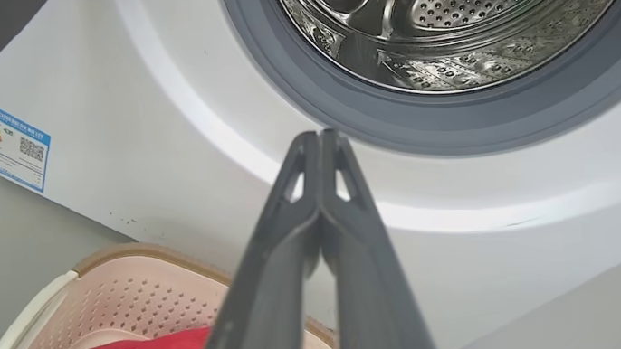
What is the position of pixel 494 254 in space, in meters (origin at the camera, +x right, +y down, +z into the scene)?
(0.181, 0.079, 0.444)

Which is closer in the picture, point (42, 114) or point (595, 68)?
point (595, 68)

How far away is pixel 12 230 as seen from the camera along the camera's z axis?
0.54 m

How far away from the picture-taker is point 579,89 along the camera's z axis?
0.33 meters

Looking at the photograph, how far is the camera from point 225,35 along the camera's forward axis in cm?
36.1

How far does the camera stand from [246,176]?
1.442ft

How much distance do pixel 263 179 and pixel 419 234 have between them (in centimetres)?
16.2

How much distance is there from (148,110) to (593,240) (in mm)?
424

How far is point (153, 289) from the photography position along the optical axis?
1.544 feet

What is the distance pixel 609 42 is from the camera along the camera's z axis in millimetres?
322

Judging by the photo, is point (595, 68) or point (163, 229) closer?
point (595, 68)

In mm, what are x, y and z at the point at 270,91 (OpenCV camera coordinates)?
(-36, -73, 392)

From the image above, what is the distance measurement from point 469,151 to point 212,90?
0.771 feet

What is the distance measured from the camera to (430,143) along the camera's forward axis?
1.277 ft

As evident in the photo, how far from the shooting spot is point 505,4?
0.68 m

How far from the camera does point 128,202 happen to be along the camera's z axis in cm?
51.2

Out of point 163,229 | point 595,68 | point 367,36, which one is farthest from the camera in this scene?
point 367,36

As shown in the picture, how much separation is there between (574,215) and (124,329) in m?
0.47

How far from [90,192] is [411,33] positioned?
53.9 centimetres

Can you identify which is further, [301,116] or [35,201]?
[35,201]

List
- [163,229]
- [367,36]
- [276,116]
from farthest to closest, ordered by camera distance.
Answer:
[367,36], [163,229], [276,116]

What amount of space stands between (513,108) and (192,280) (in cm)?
34.1

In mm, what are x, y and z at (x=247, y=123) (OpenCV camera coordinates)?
(-60, -48, 420)
